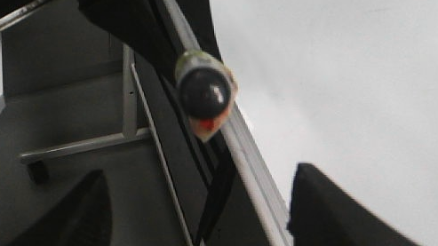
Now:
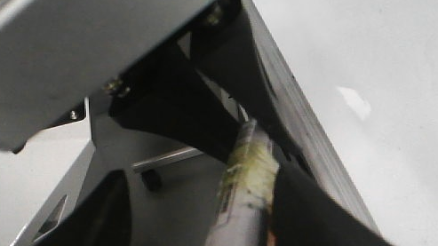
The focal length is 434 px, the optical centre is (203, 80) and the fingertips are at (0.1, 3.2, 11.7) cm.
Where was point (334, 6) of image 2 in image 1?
out of view
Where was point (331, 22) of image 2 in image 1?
[240, 4]
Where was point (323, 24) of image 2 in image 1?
[233, 5]
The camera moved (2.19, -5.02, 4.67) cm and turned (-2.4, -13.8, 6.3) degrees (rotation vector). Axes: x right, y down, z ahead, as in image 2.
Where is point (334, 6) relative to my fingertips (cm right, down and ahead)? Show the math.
In image 1: out of view, so can't triangulate
Estimated depth: about 32.3 cm
Right of the camera = (x - centre x) * depth / focal length = (334 - 203) * 32.3 / 434 = 9.7 cm
Down from the camera = (y - centre y) * depth / focal length = (6 - 80) * 32.3 / 434 = -5.5 cm
Offset = (right, down, depth) - fingertips = (9.7, -5.5, 32.3) - (0.1, 3.2, 11.7) = (9.6, -8.7, 20.6) cm
Would the fingertips close on that exact spot? no
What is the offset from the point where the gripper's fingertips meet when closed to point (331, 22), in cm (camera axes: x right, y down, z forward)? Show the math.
In image 1: (240, 4)
Lens distortion: small
Without the rotation = (240, 4) rotated by (2.4, 13.8, -6.3) degrees = (340, -29)
Shift in y = -29 - 22 = -51 px
Pixels from centre = -29 - 80 = -109 px
Depth = (focal length * move down - pixels from centre * move ahead) / shift = (434 * (-5.02) - (-109) * 4.67) / (-51) = (-2178.68 - (-509.03)) / (-51) = -1669.65 / (-51) = 32.7 cm
Right of the camera = (x - centre x) * depth / focal length = (331 - 203) * 32.7 / 434 = 9.6 cm
Down from the camera = (y - centre y) * depth / focal length = (22 - 80) * 32.7 / 434 = -4.4 cm
Offset = (right, down, depth) - fingertips = (9.6, -4.4, 32.7) - (0.1, 3.2, 11.7) = (9.5, -7.6, 21.0) cm
Would the fingertips close on that exact spot? no
